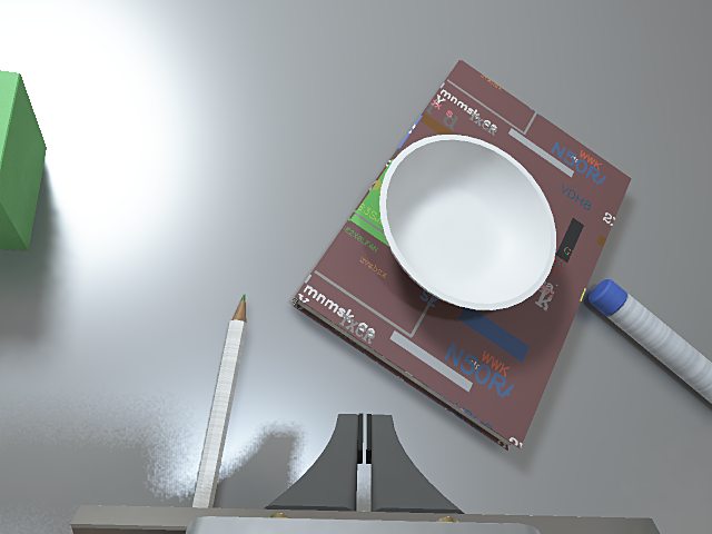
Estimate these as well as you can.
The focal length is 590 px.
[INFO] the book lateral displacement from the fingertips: Right by 3.9 cm.
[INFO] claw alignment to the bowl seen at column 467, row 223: Right by 5.0 cm / up by 0.9 cm.
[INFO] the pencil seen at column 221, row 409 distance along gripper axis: 5.8 cm.
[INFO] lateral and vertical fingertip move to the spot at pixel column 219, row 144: Left by 7.4 cm / up by 4.7 cm.
